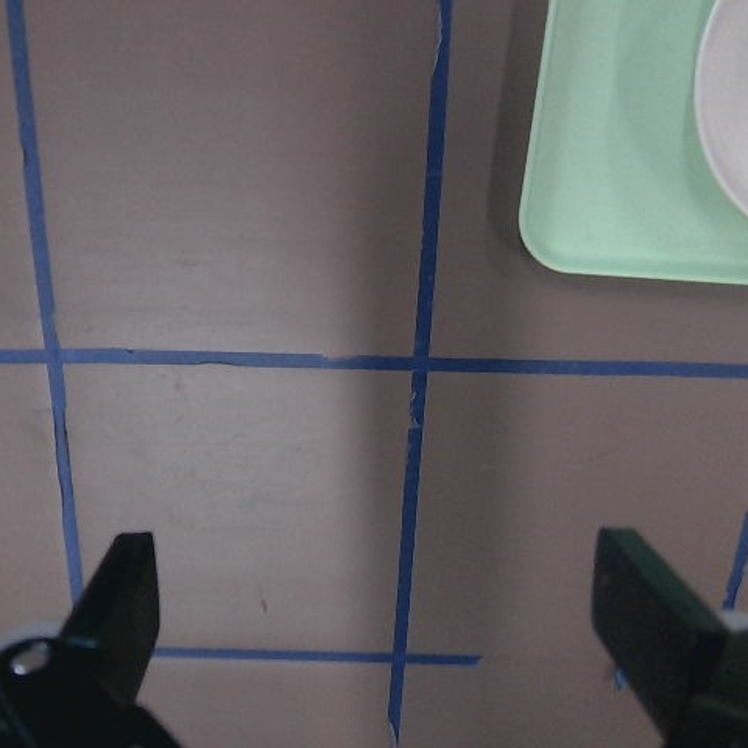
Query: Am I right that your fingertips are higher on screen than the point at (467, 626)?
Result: Yes.
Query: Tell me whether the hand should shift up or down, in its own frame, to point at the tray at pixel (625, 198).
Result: Up.
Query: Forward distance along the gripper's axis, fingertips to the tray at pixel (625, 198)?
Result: 308 mm.
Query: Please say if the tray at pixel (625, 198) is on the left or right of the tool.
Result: Right.
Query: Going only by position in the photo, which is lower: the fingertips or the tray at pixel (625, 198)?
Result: The fingertips.
